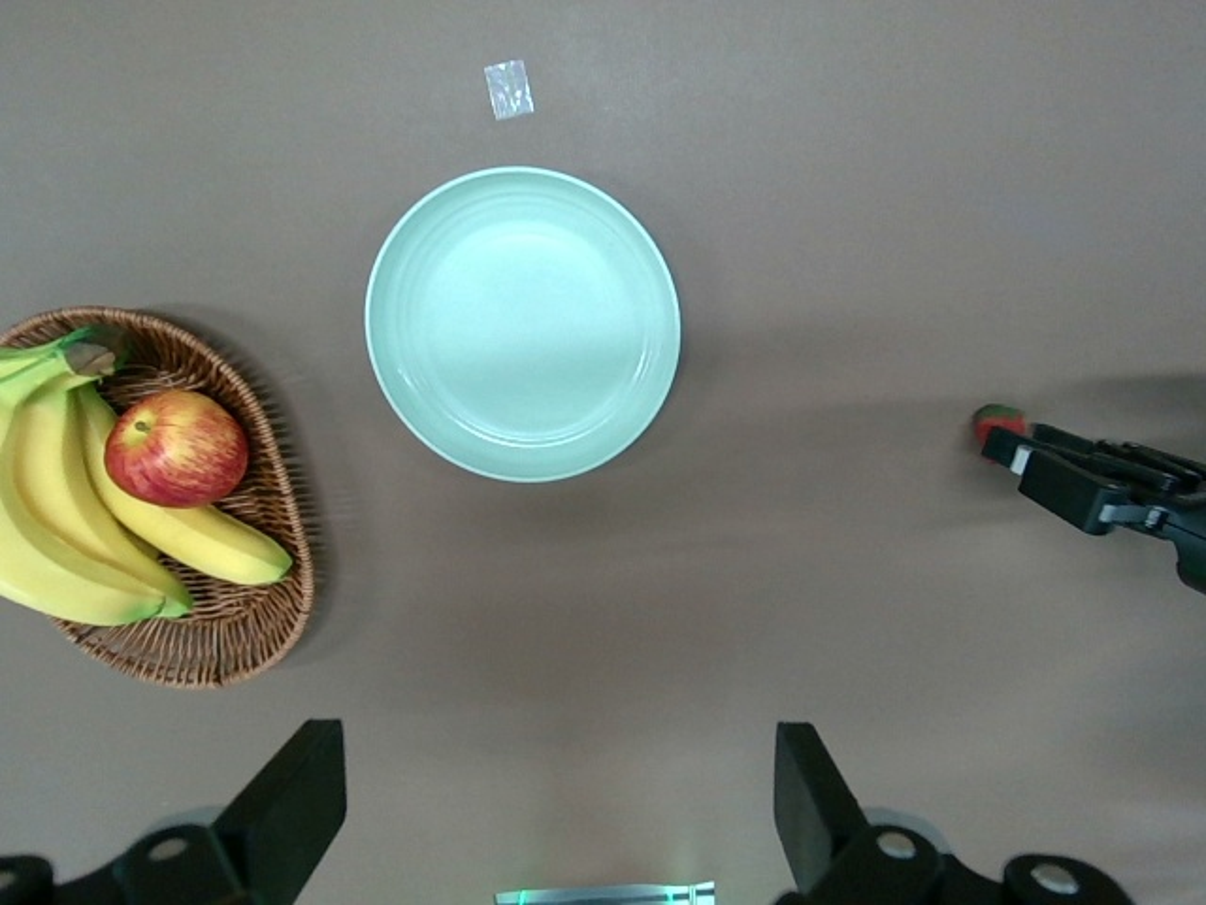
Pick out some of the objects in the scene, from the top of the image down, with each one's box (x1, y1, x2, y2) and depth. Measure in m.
clear tape piece: [484, 60, 535, 121]; 0.433 m
turquoise plate: [366, 168, 680, 483]; 0.476 m
brown wicker basket: [0, 307, 315, 688]; 0.546 m
yellow banana: [0, 341, 183, 624]; 0.428 m
yellow banana: [11, 381, 192, 609]; 0.435 m
yellow banana: [73, 385, 292, 584]; 0.483 m
red apple: [106, 390, 249, 507]; 0.435 m

